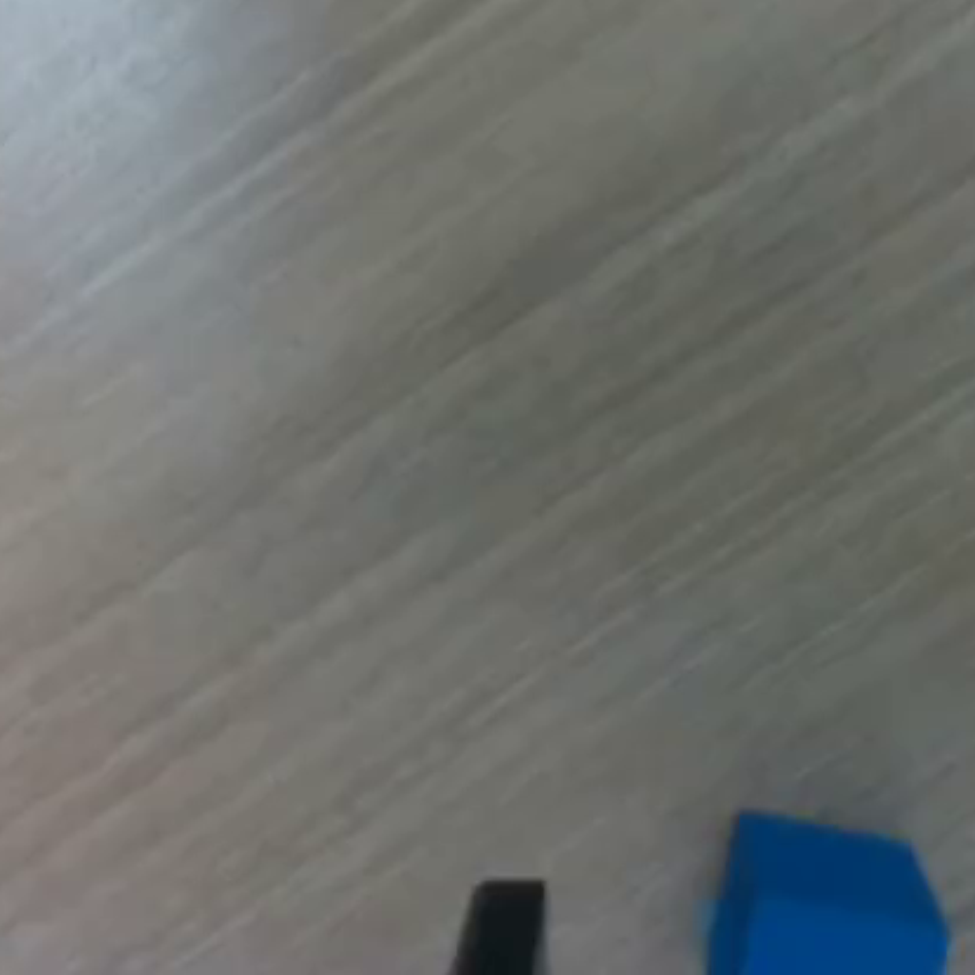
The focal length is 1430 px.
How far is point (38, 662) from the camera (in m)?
0.206
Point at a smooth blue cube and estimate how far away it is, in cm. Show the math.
Location: (818, 898)
Opposite edges: (721, 893), (931, 893)
Size in pixels = 931 − 721 = 210 px
Physical size ≈ 2.9 cm
Distance = focal length × physical size ÷ size in pixels = 1430 × 2.9 ÷ 210 = 19.7 cm
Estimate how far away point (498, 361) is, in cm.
19.7
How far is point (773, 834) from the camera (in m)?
0.201
